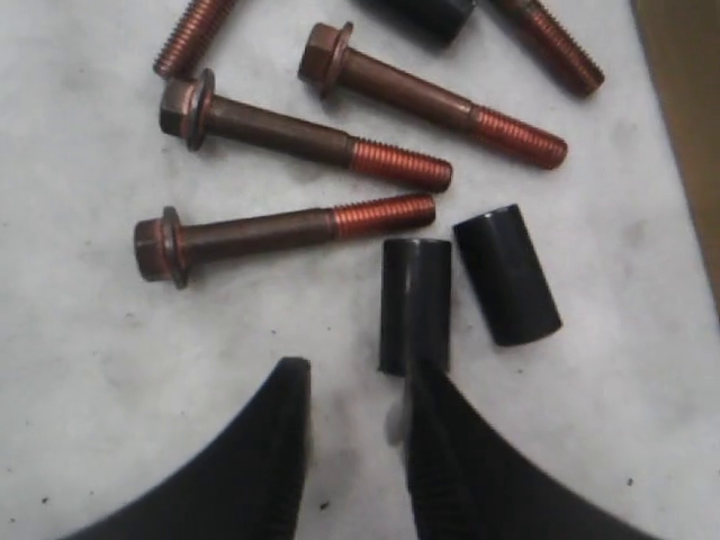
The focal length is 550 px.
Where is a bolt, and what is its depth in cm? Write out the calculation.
Position in the image: (329, 64)
Edge pixels: (307, 44), (509, 154)
Span in pixels = sqrt((509 - 307)**2 + (154 - 44)**2) = 230 px
Actual span ~ 6.1 cm
Depth = focal length * actual span / span in pixels = 550 * 6.1 / 230 = 14.6 cm
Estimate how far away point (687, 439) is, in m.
0.15
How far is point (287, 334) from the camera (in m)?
0.14
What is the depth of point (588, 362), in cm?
15.1
